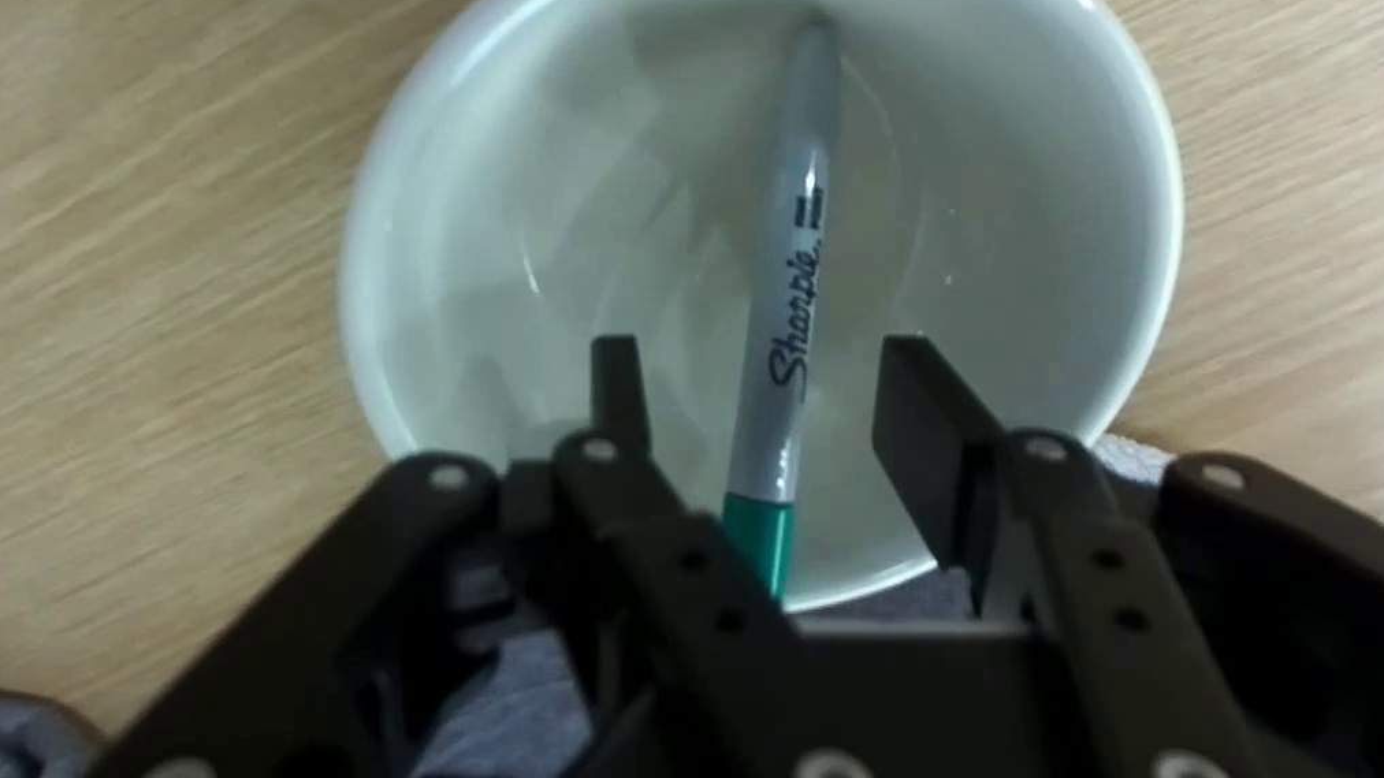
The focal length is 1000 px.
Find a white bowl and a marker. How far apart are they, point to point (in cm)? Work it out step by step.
White bowl: pixel (551, 212), depth ≈ 20.7 cm
Marker: pixel (795, 208), depth ≈ 17.5 cm
Difference in the image plane ≈ 4.3 cm
Depth difference = 20.7 − 17.5 = 3.2 cm
Total distance = √(difference in the image plane² + depth difference²) = √(4.3² + 3.2²) = 5.4 cm
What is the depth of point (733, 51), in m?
0.19
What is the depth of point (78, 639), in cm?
27.0
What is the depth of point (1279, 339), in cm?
23.7
